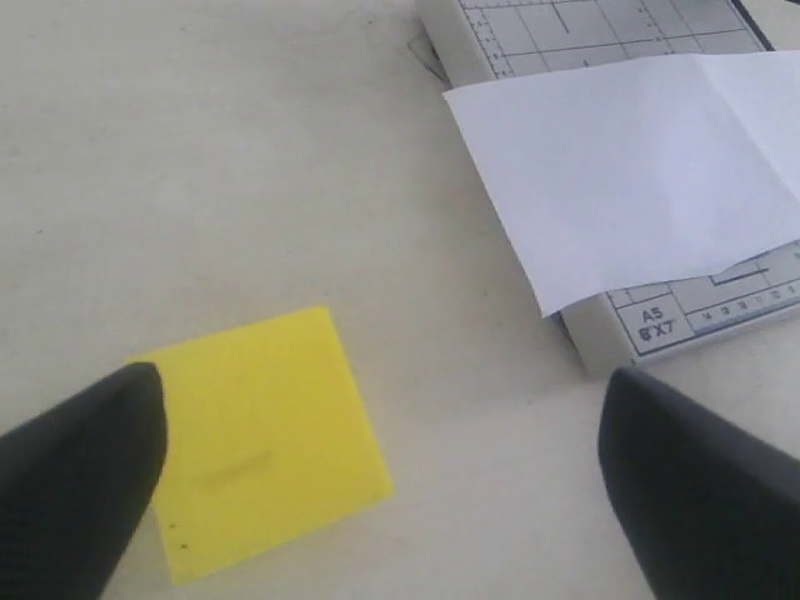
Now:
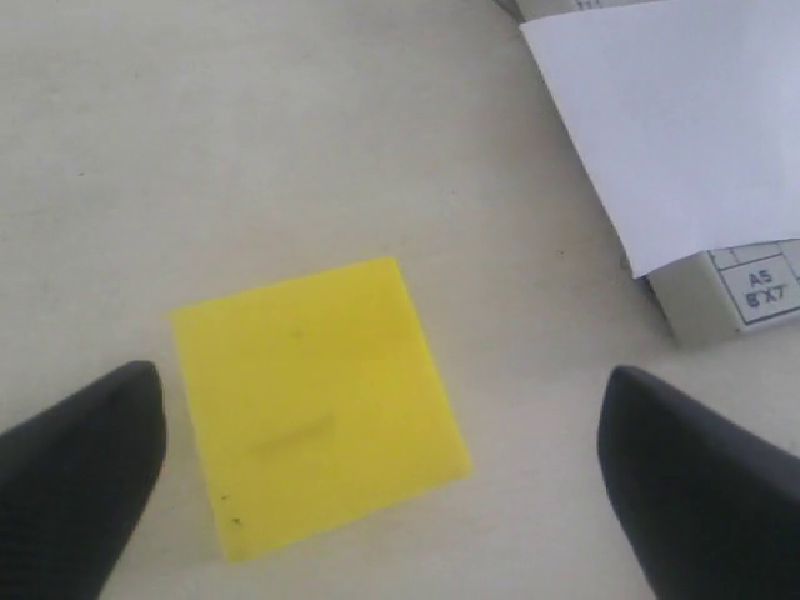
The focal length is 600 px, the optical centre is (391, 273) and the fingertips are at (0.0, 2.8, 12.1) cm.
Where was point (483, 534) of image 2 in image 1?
[404, 551]
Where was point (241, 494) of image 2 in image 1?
[188, 522]
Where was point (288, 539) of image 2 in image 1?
[229, 560]
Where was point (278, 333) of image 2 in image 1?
[220, 378]
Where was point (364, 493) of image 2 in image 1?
[295, 516]
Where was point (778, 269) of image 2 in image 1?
[667, 306]
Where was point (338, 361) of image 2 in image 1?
[274, 402]
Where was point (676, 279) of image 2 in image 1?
[581, 317]
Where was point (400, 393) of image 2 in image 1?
[328, 427]
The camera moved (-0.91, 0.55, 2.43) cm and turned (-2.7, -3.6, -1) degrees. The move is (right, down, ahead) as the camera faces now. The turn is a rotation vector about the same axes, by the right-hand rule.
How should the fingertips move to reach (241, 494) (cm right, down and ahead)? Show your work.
Same point in image 1: (188, 522)
Lens distortion: small
Corrected for the turn = (188, 522) rotated by (2.7, 3.6, 1) degrees = (229, 482)
Shift in x = 229 - 241 = -12 px
Pixels from centre = 229 - 391 = -162 px
Depth = (focal length * move right - pixels from centre * move ahead) / shift = (600 * (-0.91) - (-162) * 2.43) / (-12) = (-546 - (-393.66)) / (-12) = -152.34 / (-12) = 12.7 cm
Right of the camera = (x - centre x) * depth / focal length = (241 - 391) * 12.7 / 600 = -3.2 cm
Down from the camera = (y - centre y) * depth / focal length = (494 - 273) * 12.7 / 600 = 4.7 cm
Offset = (right, down, depth) - fingertips = (-3.2, 4.7, 12.7) - (0.0, 2.8, 12.1) = (-3.2, 1.9, 0.6) cm
Between the fingers? no
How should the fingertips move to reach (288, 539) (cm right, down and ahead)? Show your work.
Same point in image 1: (229, 560)
Lens distortion: small, but the parallax is too slight for a reliable depth
Depth: about 13.2 cm
Right of the camera = (x - centre x) * depth / focal length = (288 - 391) * 13.2 / 600 = -2.3 cm
Down from the camera = (y - centre y) * depth / focal length = (539 - 273) * 13.2 / 600 = 5.9 cm
Offset = (right, down, depth) - fingertips = (-2.3, 5.9, 13.2) - (0.0, 2.8, 12.1) = (-2.3, 3.1, 1.1) cm
Between the fingers? no
